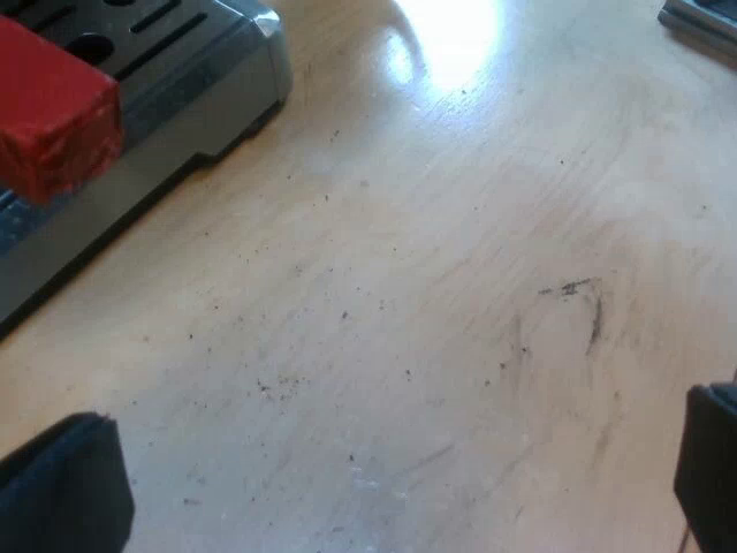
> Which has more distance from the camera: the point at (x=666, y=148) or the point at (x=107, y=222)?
The point at (x=666, y=148)
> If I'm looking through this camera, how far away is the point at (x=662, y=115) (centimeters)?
44.4cm
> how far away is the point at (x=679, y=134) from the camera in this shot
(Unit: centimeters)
43.6cm
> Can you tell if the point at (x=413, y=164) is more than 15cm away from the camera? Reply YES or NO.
YES
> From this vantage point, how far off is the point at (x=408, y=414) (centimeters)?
29.9cm
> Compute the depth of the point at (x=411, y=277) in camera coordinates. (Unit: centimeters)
34.0cm
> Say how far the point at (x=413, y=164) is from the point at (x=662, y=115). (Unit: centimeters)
17.6cm
